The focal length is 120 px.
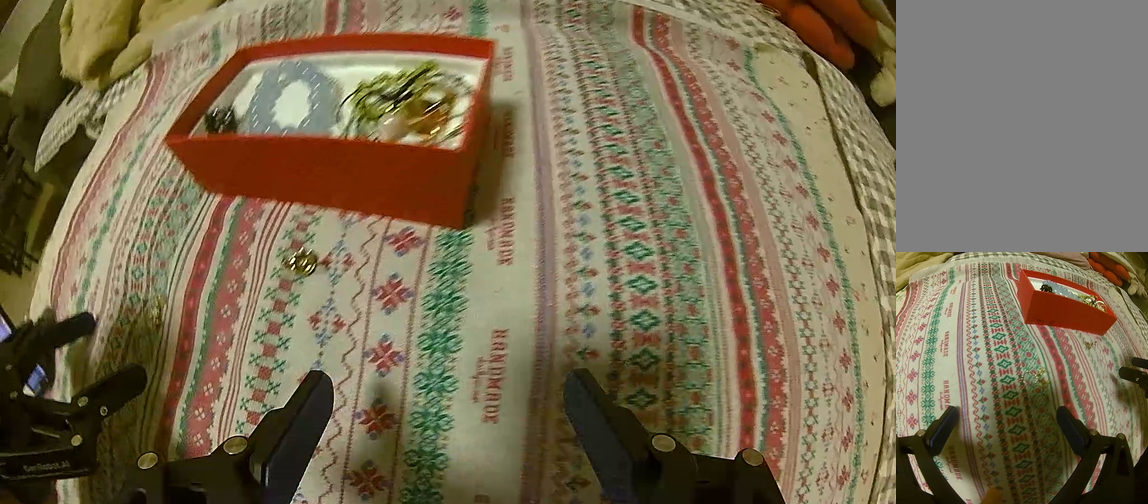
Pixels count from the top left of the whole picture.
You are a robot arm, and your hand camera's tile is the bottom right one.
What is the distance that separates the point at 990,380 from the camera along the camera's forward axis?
4.79 inches

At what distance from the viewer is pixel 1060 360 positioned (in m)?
0.150

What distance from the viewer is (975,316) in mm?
144

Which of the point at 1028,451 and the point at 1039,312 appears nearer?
the point at 1028,451

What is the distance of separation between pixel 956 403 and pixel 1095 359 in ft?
0.668

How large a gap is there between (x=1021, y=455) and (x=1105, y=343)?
0.238 meters

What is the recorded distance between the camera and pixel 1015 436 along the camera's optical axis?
103mm

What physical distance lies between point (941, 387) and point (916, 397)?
36 millimetres

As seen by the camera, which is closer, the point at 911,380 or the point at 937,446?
the point at 937,446

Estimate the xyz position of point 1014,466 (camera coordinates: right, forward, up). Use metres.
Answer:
(-0.004, 0.090, -0.083)

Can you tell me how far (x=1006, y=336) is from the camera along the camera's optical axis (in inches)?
5.52

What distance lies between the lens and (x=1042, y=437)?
0.352 ft

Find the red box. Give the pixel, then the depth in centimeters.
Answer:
(1062, 310), 14.3 centimeters

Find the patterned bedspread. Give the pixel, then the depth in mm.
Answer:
(937, 353), 118 mm

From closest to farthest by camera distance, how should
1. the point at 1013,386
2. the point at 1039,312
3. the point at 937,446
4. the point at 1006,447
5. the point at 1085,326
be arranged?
the point at 937,446
the point at 1006,447
the point at 1013,386
the point at 1039,312
the point at 1085,326

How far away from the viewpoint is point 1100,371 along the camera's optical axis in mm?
160

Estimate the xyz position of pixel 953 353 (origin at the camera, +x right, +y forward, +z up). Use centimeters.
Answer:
(-8.0, 12.2, 2.9)

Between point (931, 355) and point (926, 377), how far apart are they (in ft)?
0.097

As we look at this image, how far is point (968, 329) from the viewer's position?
13.5 cm
